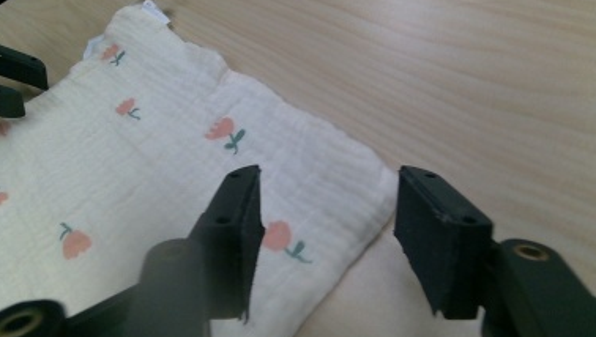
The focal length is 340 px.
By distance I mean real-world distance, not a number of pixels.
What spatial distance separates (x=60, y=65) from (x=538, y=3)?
1.150ft

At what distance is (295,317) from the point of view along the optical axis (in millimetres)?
130

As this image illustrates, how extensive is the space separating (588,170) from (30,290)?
25.6 centimetres

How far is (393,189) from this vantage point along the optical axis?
14.8cm

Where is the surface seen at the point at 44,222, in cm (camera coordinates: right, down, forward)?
(-14.3, 3.1, 19.3)

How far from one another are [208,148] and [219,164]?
0.015 m

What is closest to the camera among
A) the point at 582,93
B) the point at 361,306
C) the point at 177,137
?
the point at 361,306

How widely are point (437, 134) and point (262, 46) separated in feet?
0.427

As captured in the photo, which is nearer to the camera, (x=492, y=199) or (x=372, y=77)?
(x=492, y=199)

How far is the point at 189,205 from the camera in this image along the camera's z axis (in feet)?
0.563

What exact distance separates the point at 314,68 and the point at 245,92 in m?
0.044

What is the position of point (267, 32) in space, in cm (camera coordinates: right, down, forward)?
(-2.1, -9.3, 23.5)

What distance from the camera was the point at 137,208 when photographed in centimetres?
17.9

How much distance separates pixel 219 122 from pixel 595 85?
18.3 centimetres

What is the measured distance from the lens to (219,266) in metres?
0.072

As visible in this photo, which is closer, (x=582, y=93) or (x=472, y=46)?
(x=582, y=93)

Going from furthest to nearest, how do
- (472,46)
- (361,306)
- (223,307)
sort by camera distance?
(472,46) > (361,306) > (223,307)

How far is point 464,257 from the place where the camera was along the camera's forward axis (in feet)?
0.231

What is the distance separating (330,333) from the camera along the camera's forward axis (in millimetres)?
124

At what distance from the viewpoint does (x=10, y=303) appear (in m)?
0.169

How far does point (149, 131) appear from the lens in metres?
0.211

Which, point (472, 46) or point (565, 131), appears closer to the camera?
point (565, 131)

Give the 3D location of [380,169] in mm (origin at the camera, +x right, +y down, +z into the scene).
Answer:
(37, 0, 155)
